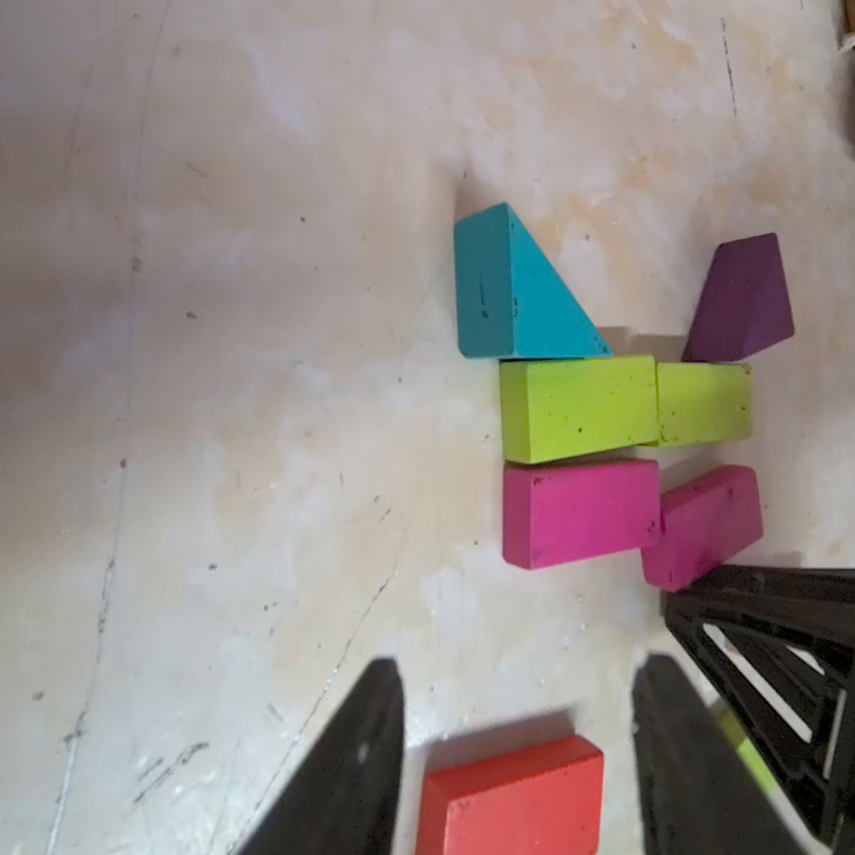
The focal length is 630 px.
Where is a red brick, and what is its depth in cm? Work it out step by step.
Pixel: (509, 815)
Opposite edges: (417, 848), (602, 798)
Span in pixels = √((602 - 417)² + (848 - 798)²) = 192 px
Real span ≈ 6.1 cm
Depth = focal length · real span / span in pixels = 630 · 6.1 / 192 = 20.0 cm
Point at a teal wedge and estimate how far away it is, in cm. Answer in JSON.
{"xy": [509, 292], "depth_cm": 17.5}
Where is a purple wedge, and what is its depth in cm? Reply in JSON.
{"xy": [745, 302], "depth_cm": 25.2}
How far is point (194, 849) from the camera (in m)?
0.146
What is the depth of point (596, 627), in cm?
22.5
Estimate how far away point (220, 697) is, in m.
0.151
